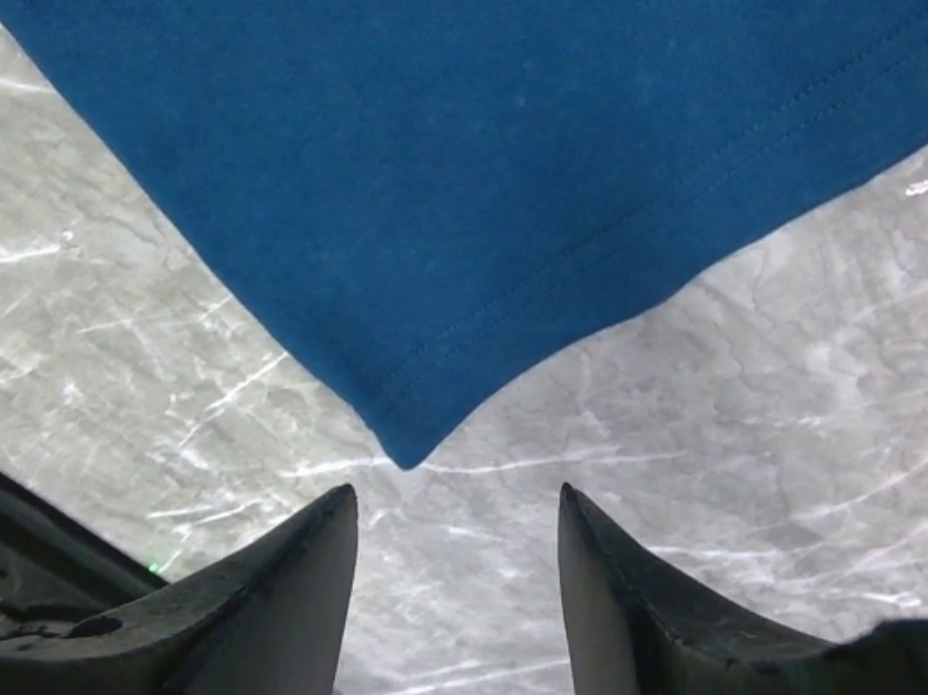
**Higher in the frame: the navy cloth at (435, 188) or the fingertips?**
the navy cloth at (435, 188)

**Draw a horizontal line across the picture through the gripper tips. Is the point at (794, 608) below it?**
yes

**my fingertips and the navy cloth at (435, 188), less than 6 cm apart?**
no

